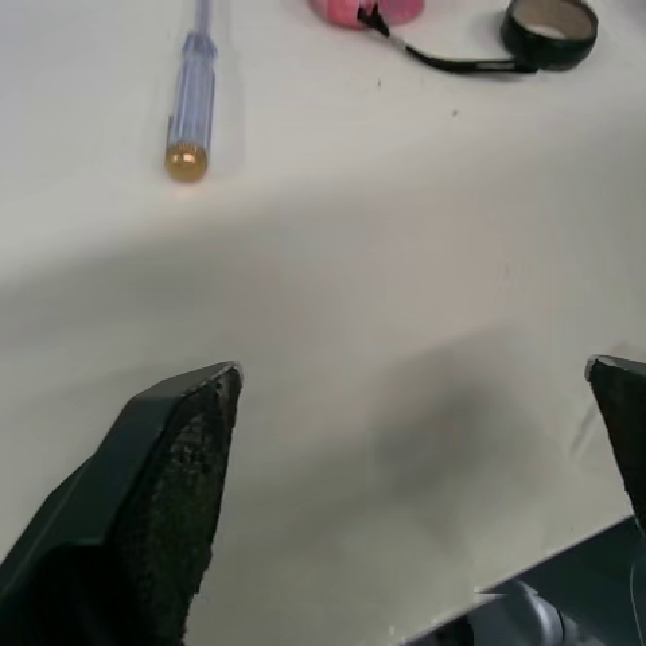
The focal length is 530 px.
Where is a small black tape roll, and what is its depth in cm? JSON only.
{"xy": [549, 34], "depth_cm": 22.3}
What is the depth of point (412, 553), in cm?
11.8
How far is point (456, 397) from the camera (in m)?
0.14
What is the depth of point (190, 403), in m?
0.08
